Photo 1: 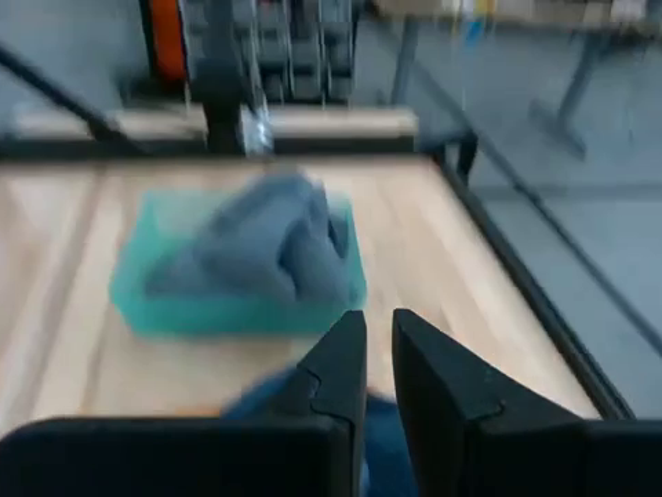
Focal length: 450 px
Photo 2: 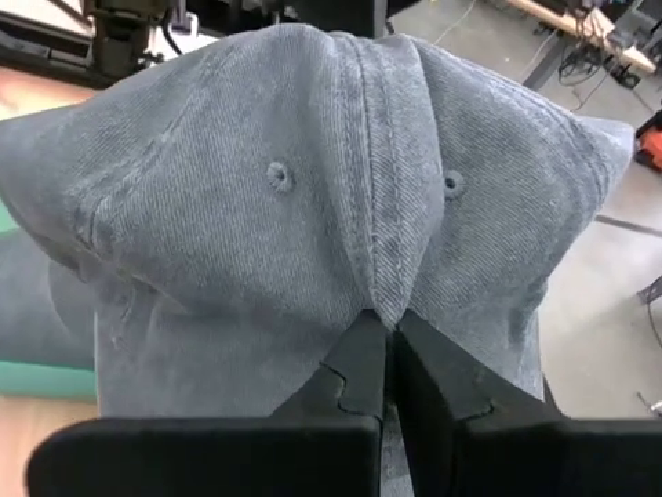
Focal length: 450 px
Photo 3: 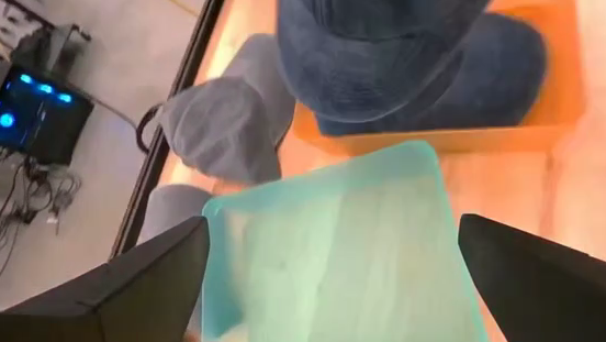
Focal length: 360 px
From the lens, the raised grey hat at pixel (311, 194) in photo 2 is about 11.2 cm away.
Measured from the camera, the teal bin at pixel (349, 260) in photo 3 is 37.2 cm away.
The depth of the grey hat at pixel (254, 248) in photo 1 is 42.6 cm.
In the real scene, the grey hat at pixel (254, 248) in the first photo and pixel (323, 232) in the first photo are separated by 7.3 cm, point to point.
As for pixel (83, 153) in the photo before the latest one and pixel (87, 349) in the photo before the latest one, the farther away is pixel (87, 349) in the photo before the latest one.
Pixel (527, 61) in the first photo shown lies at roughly 357.2 cm from the camera.
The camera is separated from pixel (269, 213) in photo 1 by 44.1 cm.
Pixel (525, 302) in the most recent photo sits 8.1 cm from the camera.
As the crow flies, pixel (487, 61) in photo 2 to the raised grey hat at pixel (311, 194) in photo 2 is 353.8 cm.
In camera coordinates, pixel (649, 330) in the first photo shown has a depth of 161.0 cm.
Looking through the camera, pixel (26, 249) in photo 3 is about 206.4 cm away.
